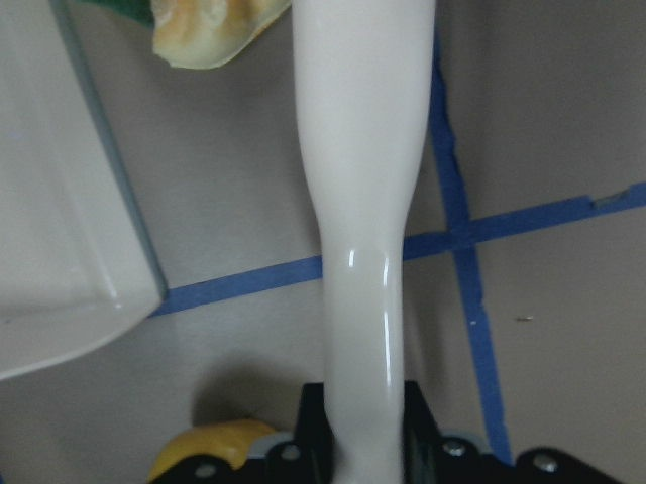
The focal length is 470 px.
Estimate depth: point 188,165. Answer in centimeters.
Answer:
Around 18.7 cm.
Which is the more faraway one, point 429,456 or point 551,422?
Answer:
Point 551,422.
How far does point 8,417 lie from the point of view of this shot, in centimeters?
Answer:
Around 21.4 cm.
